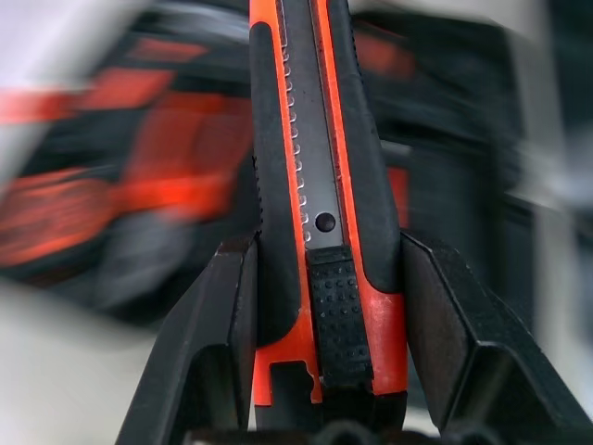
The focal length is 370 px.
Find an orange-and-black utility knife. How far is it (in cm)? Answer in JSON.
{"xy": [330, 356], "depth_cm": 8.2}
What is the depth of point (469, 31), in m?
0.24
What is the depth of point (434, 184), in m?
0.20
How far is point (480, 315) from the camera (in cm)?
6.2
